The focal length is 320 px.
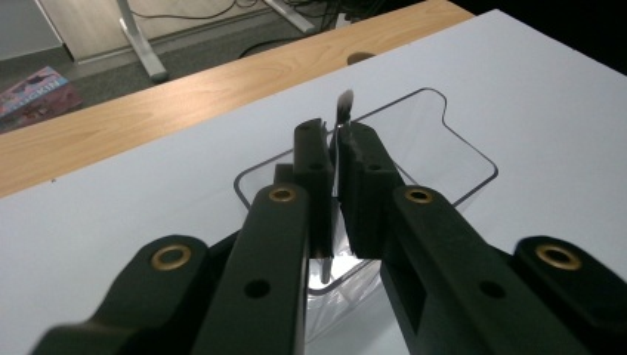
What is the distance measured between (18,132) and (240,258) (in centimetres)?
35.5

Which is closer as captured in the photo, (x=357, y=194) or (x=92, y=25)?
(x=357, y=194)

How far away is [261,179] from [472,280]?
102mm

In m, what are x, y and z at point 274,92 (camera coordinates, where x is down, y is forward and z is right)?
(-0.096, 0.362, -0.044)

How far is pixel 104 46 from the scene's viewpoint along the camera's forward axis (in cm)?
142.3

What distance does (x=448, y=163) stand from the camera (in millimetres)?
193

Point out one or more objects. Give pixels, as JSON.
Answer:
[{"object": "utensil", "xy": [342, 111]}, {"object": "clear tray", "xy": [444, 148]}]

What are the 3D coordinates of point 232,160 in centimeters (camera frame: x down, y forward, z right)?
(-1.5, 27.1, -6.8)

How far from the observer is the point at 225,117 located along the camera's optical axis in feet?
0.989

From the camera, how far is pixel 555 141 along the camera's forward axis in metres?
0.318

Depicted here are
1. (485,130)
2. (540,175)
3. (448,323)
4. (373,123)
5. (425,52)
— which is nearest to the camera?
(448,323)

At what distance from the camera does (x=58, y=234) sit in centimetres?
21.9

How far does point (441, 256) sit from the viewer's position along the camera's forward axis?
0.060m

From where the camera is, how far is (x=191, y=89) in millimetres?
353

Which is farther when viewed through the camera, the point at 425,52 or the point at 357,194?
the point at 425,52

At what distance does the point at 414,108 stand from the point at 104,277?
0.725ft

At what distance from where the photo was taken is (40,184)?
0.240 meters

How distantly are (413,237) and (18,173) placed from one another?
33.8 centimetres
